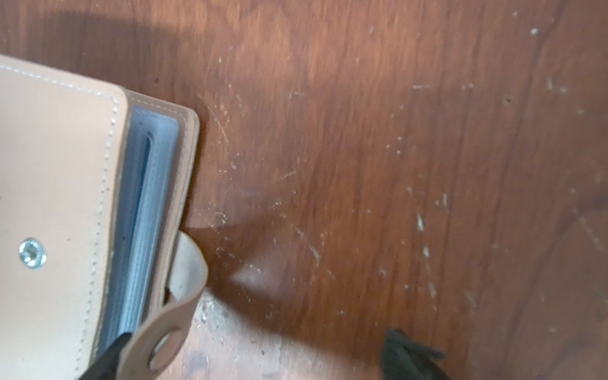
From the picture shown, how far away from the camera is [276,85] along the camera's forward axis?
0.10 metres

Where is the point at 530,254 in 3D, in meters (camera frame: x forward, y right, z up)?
(0.096, 0.061, -0.016)

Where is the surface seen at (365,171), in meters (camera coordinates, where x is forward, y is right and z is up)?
(0.099, 0.018, 0.006)

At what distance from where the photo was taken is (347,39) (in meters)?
0.10

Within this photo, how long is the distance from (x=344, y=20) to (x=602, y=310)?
10.1 centimetres

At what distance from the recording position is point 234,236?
10.8 cm

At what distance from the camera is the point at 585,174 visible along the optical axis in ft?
0.30

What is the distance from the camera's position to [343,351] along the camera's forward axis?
0.351ft

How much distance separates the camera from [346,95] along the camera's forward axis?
9.7 cm

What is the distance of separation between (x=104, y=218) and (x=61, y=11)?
8.6 centimetres

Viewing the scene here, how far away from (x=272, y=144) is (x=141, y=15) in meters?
0.07

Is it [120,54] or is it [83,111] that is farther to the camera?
[120,54]

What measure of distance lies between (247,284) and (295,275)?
0.69 inches

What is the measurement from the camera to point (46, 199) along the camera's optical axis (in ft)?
0.28

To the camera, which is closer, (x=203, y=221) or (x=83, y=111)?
(x=83, y=111)

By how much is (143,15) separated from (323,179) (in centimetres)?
8.4

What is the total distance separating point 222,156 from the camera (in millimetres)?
106

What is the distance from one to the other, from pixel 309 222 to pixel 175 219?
46 millimetres

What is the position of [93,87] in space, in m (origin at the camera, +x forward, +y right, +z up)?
(0.079, -0.058, 0.027)

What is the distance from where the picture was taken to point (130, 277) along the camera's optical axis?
0.10 m
